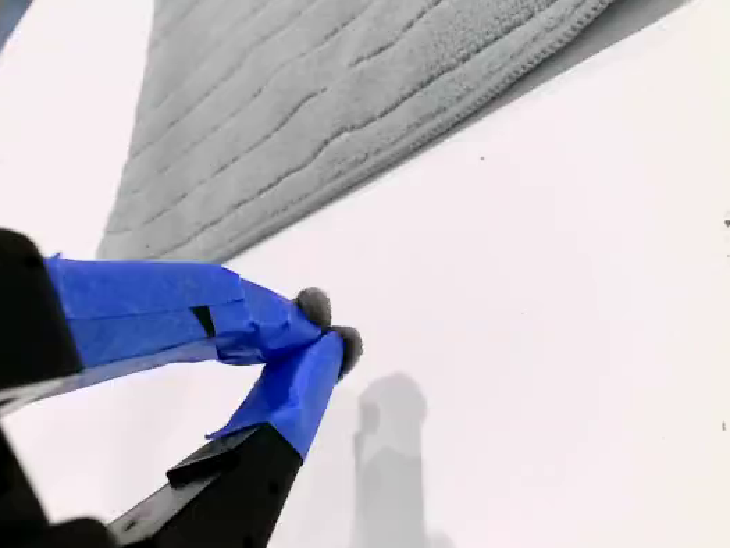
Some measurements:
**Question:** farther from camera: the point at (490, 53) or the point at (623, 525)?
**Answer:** the point at (490, 53)

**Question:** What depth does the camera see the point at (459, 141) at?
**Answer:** around 16.6 cm

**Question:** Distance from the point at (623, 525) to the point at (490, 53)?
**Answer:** around 11.7 cm

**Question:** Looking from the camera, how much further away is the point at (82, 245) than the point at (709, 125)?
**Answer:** around 23.7 cm

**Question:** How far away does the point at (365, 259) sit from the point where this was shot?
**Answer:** around 17.6 cm

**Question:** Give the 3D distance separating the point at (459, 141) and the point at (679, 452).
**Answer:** around 9.4 cm

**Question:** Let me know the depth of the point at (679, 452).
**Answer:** around 10.4 cm

